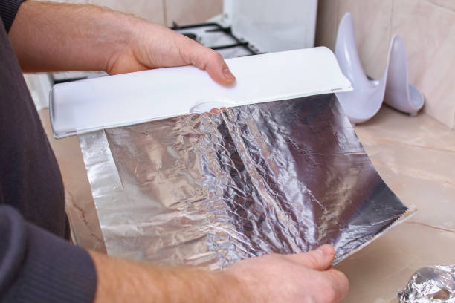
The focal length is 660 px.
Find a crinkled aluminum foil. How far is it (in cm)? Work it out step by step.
Position in the image: (238, 183)
Endpoints: (93, 188), (381, 181)
Apparent span = √((381 − 93)² + (188 − 181)²) = 288 px
True span ≈ 29.5 cm
Distance = focal length × true span / apparent span = 660 × 29.5 / 288 = 67.6 cm
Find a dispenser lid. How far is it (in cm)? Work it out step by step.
Position in the image: (190, 89)
Endpoints: (50, 111), (340, 69)
Apparent span = √((340 − 50)² + (111 − 69)²) = 293 px
True span ≈ 34.0 cm
Distance = focal length × true span / apparent span = 660 × 34.0 / 293 = 76.6 cm
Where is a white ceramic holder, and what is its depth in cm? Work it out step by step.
Position in the image: (375, 88)
Endpoints: (337, 32), (412, 115)
Apparent span = √((412 − 337)² + (115 − 32)²) = 112 px
True span ≈ 15.6 cm
Distance = focal length × true span / apparent span = 660 × 15.6 / 112 = 91.9 cm
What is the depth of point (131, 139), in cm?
71.5
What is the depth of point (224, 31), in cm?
124.7
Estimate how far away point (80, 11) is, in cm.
82.0
